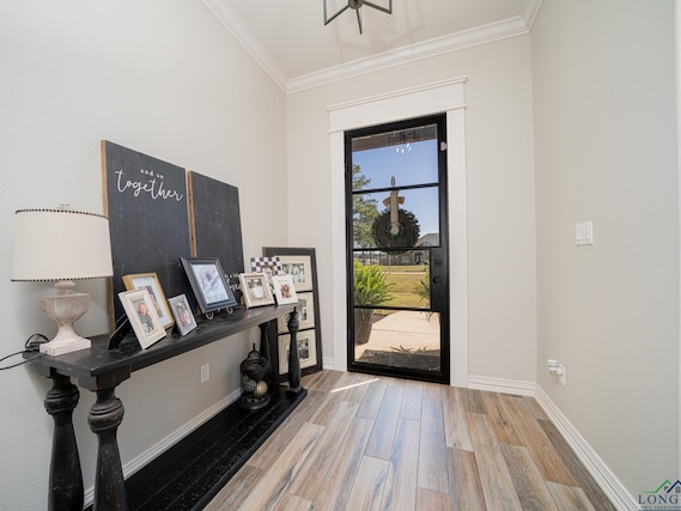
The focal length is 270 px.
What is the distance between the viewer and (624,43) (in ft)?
4.01

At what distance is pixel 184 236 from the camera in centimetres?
166

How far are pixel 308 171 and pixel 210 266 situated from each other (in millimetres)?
1597

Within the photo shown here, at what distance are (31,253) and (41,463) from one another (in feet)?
2.91

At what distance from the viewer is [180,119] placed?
1.72 metres

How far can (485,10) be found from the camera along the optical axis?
2.16 meters

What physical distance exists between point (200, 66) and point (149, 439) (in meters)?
2.37

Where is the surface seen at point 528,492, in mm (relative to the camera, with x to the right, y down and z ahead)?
(899, 1138, 1332)

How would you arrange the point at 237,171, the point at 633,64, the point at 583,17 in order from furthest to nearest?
the point at 237,171, the point at 583,17, the point at 633,64

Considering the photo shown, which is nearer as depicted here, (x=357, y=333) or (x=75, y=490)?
(x=75, y=490)

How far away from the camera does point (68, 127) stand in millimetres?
1184

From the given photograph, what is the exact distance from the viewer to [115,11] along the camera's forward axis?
1.37 meters

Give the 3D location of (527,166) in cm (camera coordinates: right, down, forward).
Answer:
(151, -72, 225)

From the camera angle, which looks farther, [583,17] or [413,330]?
[413,330]

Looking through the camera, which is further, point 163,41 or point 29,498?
point 163,41

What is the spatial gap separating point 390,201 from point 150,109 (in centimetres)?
196

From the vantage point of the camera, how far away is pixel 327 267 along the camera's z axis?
2.82m

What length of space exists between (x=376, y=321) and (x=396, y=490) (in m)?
1.47

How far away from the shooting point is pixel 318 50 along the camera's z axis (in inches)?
99.6

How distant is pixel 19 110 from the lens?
1034 millimetres

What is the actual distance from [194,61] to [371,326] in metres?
2.57

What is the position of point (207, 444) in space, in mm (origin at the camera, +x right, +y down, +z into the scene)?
(-795, 1126, 1609)

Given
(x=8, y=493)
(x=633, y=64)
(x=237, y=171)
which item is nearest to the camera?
(x=8, y=493)
